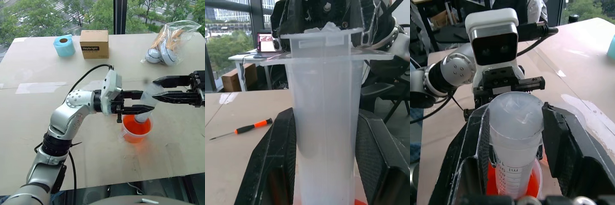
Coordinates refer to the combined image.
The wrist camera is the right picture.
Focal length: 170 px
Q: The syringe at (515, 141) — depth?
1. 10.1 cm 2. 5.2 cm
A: 1
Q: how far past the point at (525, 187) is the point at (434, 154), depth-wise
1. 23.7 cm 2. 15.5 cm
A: 2
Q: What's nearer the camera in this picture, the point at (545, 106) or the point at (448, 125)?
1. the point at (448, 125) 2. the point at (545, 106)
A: 2
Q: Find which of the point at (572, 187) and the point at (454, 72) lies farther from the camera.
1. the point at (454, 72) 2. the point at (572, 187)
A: 1
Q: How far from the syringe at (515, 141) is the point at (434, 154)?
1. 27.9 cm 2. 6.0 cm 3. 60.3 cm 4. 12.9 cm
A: 1
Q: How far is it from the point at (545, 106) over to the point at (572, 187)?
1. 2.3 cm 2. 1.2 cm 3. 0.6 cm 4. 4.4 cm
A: 4
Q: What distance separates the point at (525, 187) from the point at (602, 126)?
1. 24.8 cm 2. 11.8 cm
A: 1
